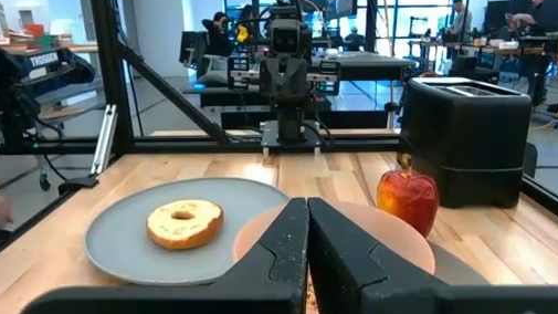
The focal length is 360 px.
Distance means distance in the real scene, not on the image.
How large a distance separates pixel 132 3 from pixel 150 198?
527.5 cm

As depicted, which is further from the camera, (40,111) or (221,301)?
(40,111)

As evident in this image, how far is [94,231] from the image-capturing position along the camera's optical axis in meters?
0.45

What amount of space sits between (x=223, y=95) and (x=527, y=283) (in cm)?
93.6

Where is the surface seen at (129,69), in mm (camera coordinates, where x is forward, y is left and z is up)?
(746, 314, 185)

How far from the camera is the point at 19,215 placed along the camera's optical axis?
21.26 inches

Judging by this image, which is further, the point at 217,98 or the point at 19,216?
the point at 217,98

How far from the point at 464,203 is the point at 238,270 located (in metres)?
0.54

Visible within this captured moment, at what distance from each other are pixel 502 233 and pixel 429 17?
4.96 m

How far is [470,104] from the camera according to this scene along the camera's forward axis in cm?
48.9

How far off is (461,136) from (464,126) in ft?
0.05

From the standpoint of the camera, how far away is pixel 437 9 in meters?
4.68

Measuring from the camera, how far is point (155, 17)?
4967 mm

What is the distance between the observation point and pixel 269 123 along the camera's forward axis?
87.2 centimetres

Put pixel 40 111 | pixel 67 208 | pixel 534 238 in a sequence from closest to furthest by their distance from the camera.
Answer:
pixel 534 238
pixel 67 208
pixel 40 111

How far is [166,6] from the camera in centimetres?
491.6

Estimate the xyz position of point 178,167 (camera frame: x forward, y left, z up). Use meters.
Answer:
(0.694, 0.195, -0.020)

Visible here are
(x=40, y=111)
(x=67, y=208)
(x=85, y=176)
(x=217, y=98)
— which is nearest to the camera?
(x=67, y=208)

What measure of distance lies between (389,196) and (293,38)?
1.006 feet

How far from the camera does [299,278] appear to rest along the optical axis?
62mm

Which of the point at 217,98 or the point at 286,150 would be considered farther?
the point at 217,98

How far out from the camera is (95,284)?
374 mm

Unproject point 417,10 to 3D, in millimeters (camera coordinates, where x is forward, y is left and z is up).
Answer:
(4706, -1829, 1942)
